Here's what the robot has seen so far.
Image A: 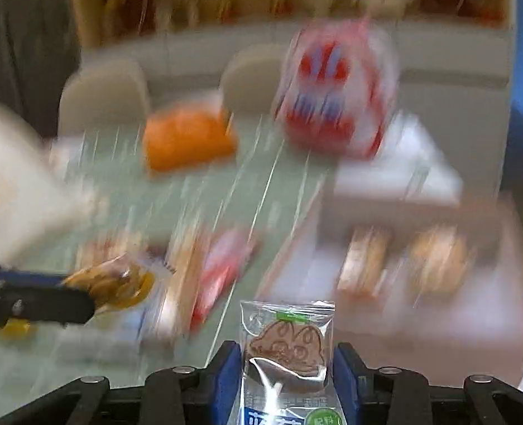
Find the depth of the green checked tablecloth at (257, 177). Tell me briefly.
Somewhere near 62.0 centimeters.
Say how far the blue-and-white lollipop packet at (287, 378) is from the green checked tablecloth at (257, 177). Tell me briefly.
My estimate is 50.1 centimeters.
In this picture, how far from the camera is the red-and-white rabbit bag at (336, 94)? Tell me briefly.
Close to 60.7 centimeters.
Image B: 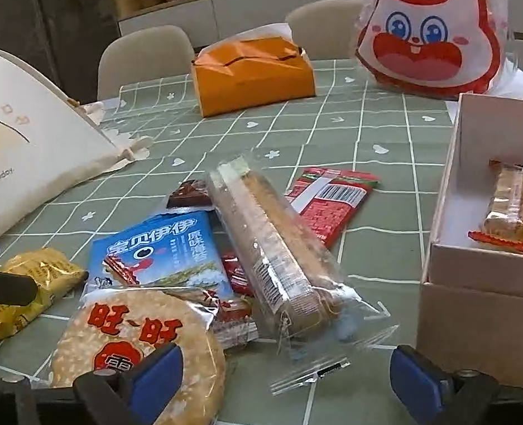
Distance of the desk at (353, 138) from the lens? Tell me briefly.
The depth is 39.5 centimeters.
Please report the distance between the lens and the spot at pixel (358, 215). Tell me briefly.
27.5 centimeters, roughly.
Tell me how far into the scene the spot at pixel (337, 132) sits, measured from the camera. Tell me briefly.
Approximately 41.6 centimeters.
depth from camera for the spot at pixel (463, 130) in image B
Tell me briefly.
Its depth is about 27.9 centimeters.
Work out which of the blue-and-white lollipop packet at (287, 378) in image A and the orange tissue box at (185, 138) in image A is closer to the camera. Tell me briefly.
Looks like the blue-and-white lollipop packet.
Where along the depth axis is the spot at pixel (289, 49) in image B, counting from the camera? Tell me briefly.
Maybe 53.5 centimeters.
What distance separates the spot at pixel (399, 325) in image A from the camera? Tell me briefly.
Somewhere near 25.4 centimeters.
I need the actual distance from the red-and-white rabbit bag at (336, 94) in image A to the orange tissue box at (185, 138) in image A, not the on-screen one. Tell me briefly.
Just about 24.9 centimeters.
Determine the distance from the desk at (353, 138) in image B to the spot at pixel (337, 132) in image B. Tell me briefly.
Just about 2.7 centimeters.
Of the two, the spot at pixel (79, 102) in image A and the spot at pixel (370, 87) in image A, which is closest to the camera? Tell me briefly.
The spot at pixel (370, 87) in image A is in front.
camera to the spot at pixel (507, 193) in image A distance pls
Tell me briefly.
That's 207.9 centimeters.
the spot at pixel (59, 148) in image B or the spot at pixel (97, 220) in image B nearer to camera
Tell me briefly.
the spot at pixel (97, 220) in image B
